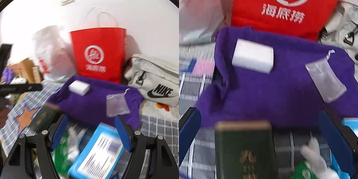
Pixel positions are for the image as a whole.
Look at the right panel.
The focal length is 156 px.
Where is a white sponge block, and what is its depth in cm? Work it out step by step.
Pixel: (253, 56)
Opposite edges: (234, 51), (273, 61)
Span in pixels = √((273 - 234)² + (61 - 51)²) = 40 px
True span ≈ 8.1 cm
Distance = focal length × true span / span in pixels = 156 × 8.1 / 40 = 31.6 cm
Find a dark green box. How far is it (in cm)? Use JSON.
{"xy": [245, 166], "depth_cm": 16.2}
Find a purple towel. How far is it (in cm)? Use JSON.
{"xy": [275, 88], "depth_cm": 31.1}
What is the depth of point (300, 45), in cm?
37.9
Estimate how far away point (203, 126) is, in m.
0.227
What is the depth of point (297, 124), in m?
0.270
